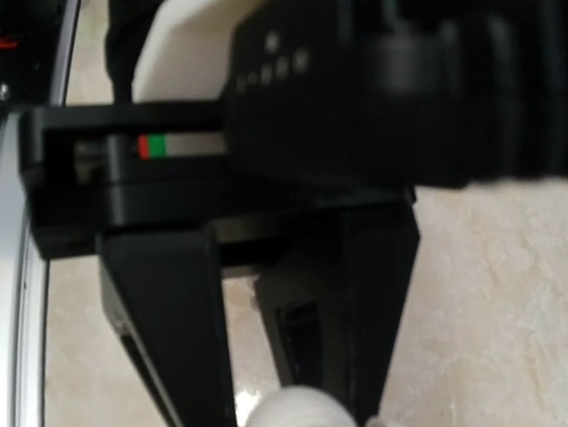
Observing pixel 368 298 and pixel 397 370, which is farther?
pixel 397 370

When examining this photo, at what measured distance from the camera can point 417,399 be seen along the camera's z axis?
37.3 cm

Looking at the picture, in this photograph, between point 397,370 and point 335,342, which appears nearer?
point 335,342

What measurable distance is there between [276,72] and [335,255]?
68mm

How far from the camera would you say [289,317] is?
146mm

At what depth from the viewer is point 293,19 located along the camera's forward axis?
0.157ft

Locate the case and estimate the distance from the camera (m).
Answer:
(281, 423), 0.096 m

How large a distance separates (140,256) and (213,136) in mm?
29

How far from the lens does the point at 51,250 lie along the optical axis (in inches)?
4.67

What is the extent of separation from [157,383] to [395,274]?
0.055 m

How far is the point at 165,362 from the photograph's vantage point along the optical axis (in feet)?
0.317

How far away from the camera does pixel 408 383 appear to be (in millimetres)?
377

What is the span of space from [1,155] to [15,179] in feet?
0.085

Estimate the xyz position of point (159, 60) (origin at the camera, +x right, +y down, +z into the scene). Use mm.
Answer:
(-22, -28, 93)

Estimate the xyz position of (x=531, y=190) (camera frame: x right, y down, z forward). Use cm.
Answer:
(25.4, -2.4, 51.5)

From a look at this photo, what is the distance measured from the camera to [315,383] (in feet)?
0.443

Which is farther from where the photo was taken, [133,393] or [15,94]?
[15,94]

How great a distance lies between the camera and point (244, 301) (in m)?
0.371
